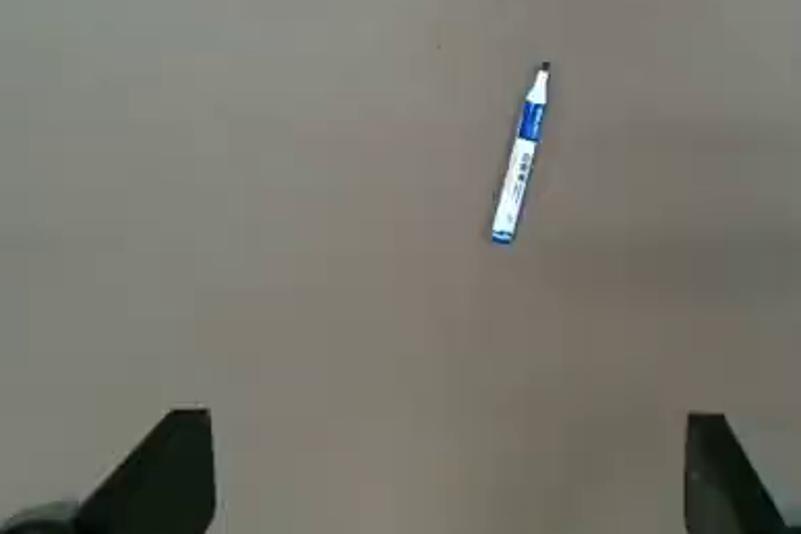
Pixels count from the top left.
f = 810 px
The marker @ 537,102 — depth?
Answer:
The marker @ 537,102 lies at roughly 583mm from the camera.
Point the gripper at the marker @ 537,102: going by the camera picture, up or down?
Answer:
Judging by the wrist camera, the tool tip reaches alignment with the marker @ 537,102 by moving up.
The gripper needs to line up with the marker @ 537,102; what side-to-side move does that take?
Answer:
Measured left/right from the fingertips, the marker @ 537,102 sits 30mm to the right.
